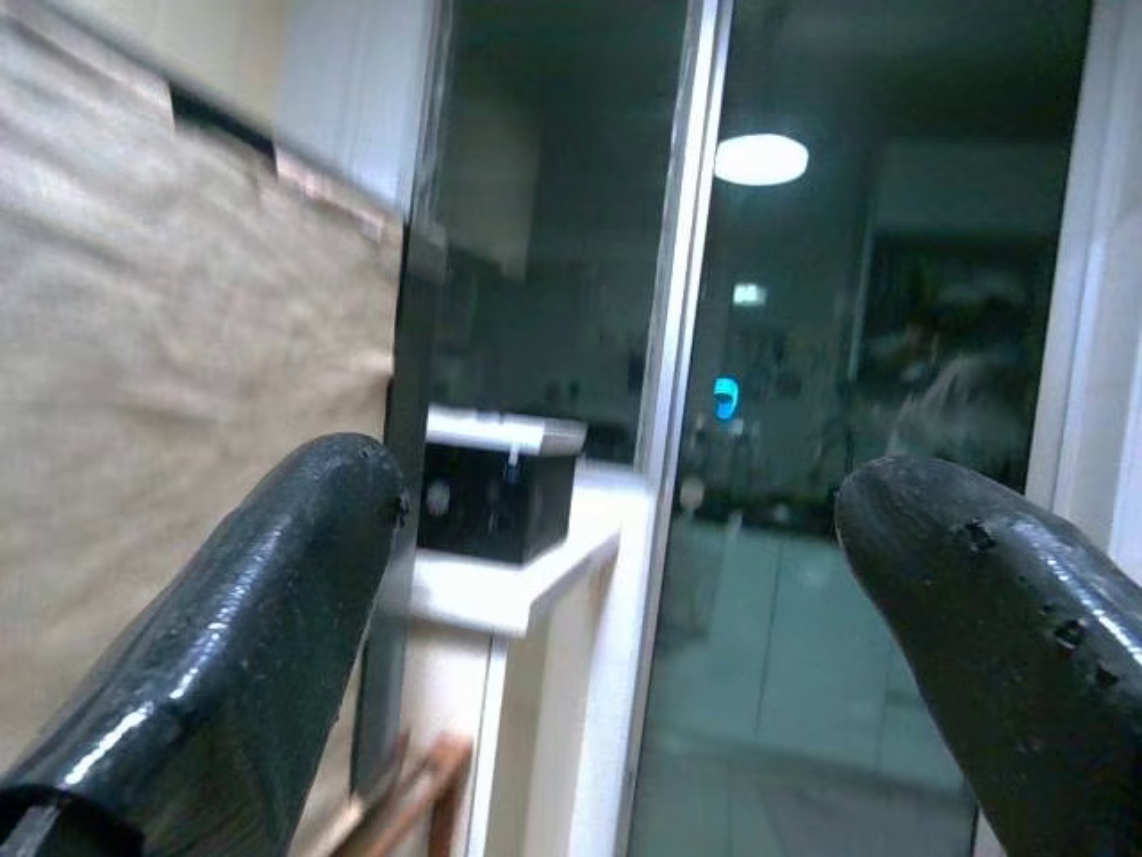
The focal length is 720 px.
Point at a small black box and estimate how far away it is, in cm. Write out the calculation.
Position in the image: (525, 507)
Edge pixels: (489, 557), (508, 414)
Size in the image = sqrt((508 - 489)**2 + (557 - 414)**2) = 144 px
True size ~ 15.8 cm
Depth = focal length * true size / size in the image = 720 * 15.8 / 144 = 79.0 cm
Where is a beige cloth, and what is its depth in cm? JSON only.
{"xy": [197, 311], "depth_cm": 32.1}
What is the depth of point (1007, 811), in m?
0.07
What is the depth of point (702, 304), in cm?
123.4
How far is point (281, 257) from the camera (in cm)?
37.5
